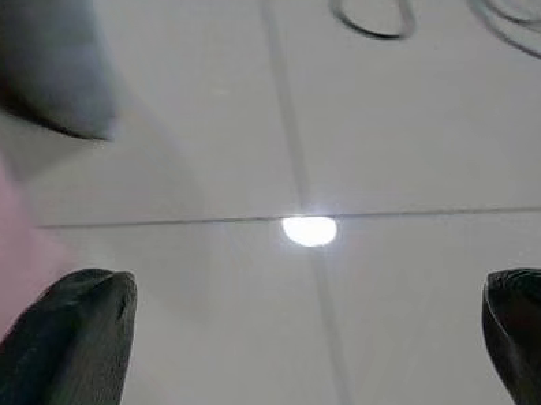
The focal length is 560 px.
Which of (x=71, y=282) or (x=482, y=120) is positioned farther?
(x=482, y=120)

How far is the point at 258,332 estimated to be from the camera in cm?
64.8

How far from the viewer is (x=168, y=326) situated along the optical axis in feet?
2.074

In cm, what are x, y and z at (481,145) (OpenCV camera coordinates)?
(32.5, -8.7, 86.5)

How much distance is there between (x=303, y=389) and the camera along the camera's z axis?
0.619m

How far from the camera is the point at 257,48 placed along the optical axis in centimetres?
90.6

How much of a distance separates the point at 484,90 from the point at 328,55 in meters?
0.262

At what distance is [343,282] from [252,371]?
168 mm

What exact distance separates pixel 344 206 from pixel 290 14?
0.379 m

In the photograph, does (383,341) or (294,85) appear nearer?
(383,341)

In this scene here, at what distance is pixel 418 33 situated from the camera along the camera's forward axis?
981mm

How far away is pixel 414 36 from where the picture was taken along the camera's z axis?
3.200ft

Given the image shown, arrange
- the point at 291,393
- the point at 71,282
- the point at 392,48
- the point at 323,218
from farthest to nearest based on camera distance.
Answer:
the point at 392,48 → the point at 323,218 → the point at 291,393 → the point at 71,282

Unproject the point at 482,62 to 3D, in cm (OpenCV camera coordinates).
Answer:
(36.0, -23.8, 96.3)

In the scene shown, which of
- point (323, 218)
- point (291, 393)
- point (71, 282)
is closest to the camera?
point (71, 282)

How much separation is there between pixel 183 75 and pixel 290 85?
6.43 inches

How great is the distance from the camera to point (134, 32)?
0.885 m

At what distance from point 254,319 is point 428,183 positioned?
0.341 m

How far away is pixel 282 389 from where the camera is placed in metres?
0.615

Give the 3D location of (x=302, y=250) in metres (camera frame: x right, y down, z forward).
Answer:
(0.041, 0.063, 0.723)

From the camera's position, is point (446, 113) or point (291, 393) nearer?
point (291, 393)

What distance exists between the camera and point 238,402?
1.962 feet

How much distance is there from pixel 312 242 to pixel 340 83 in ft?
0.957
